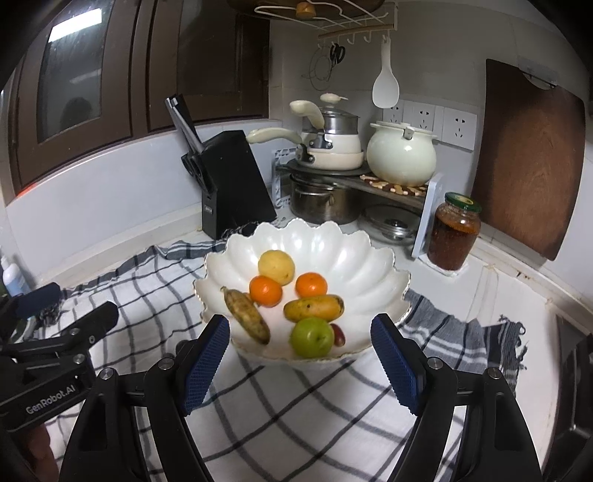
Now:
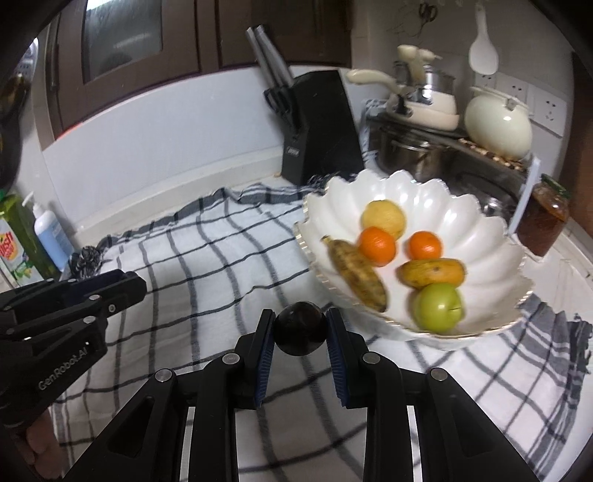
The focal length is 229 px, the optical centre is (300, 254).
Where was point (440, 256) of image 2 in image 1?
[324, 292]
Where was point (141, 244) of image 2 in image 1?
[91, 297]
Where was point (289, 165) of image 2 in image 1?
[206, 221]
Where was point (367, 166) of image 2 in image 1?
[279, 212]
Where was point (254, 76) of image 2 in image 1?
[175, 140]
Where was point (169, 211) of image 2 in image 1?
[111, 267]
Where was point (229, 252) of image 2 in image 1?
[157, 303]
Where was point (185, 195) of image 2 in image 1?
[124, 252]
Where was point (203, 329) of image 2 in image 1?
[139, 363]
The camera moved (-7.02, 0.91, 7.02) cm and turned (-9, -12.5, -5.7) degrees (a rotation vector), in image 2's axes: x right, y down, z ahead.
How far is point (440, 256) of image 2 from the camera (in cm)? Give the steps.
In image 1: (324, 292)
Lens distortion: too large to triangulate
Estimated depth ≈ 23.9 cm
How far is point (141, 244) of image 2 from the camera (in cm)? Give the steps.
In image 1: (91, 297)
Lens distortion: too large to triangulate
Estimated depth ≈ 32.7 cm
